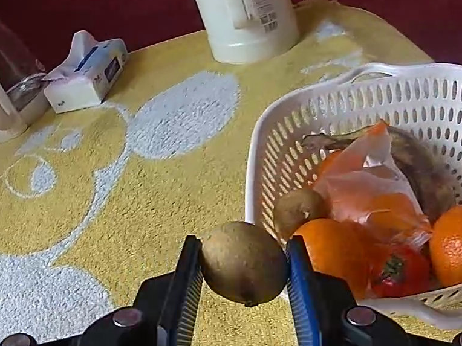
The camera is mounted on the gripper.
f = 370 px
[INFO] the kiwi near x=243, y=264 span across: 25 mm
[INFO] the towel near x=41, y=232 to the plastic bag near x=364, y=188 dist: 295 mm
[INFO] the plastic bag near x=364, y=188 depth estimate: 178 mm
[INFO] the towel near x=41, y=232 camera range: 318 mm
